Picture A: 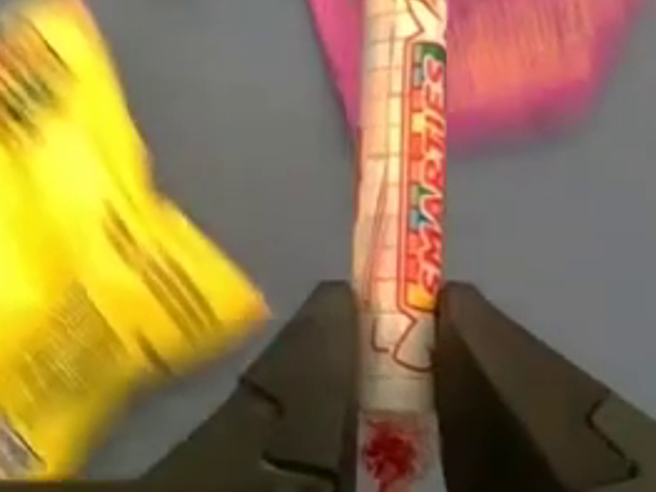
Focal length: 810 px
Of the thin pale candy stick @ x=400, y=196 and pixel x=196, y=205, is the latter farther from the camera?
Yes.
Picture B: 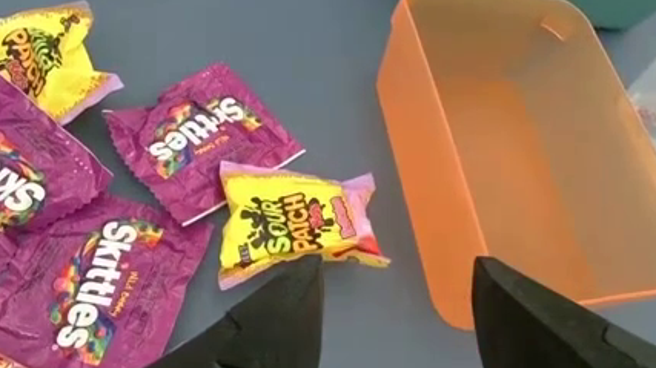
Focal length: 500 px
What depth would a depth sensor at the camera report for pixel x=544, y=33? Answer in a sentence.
The z-distance from the camera to pixel x=544, y=33 is 31.0 cm.
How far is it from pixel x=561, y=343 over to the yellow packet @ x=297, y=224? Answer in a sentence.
Taking depth into account, pixel x=561, y=343 and the yellow packet @ x=297, y=224 are 16.9 cm apart.
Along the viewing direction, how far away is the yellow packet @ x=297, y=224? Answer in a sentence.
From the viewpoint of this photo, the yellow packet @ x=297, y=224 is 23.0 cm away.
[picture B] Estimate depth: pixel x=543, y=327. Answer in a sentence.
Pixel x=543, y=327 is at a depth of 7.3 cm.
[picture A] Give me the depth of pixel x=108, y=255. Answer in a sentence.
Relative to the camera, pixel x=108, y=255 sits at a depth of 14.2 cm.
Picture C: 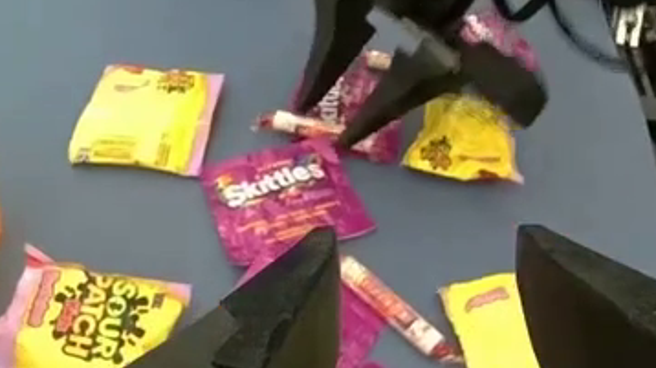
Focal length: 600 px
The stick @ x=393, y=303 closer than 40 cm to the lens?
Yes.
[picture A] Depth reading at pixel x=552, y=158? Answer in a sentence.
Pixel x=552, y=158 appears at a camera distance of 17.8 cm.
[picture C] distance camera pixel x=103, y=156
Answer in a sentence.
Measured from the camera, pixel x=103, y=156 is 34.4 cm away.
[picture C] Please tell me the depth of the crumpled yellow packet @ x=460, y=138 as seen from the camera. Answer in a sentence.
The camera is separated from the crumpled yellow packet @ x=460, y=138 by 36.4 cm.
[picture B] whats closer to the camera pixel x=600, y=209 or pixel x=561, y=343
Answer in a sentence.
Comparing pixel x=600, y=209 and pixel x=561, y=343, the smaller distance from the camera belongs to pixel x=561, y=343.
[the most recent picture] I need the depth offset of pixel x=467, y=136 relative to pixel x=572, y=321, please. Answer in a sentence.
Pixel x=467, y=136 sits deeper in the scene than pixel x=572, y=321, by 28.5 cm.
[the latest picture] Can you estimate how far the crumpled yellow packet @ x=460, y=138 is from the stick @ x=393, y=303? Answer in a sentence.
A string stretched from the stick @ x=393, y=303 to the crumpled yellow packet @ x=460, y=138 would measure 12.1 cm.
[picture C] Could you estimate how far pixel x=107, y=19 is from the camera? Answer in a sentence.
Relative to the camera, pixel x=107, y=19 sits at a depth of 43.6 cm.
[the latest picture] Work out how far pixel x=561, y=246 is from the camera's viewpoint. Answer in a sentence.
The distance from the camera to pixel x=561, y=246 is 9.0 cm.
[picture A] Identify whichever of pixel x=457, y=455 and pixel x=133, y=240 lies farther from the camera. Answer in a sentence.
Of pixel x=457, y=455 and pixel x=133, y=240, the camera is farther from pixel x=133, y=240.
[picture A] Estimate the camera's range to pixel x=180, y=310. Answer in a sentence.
The photo places pixel x=180, y=310 at a depth of 14.4 cm.
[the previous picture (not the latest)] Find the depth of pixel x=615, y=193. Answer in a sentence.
The distance between the camera and pixel x=615, y=193 comes out to 27.2 cm.
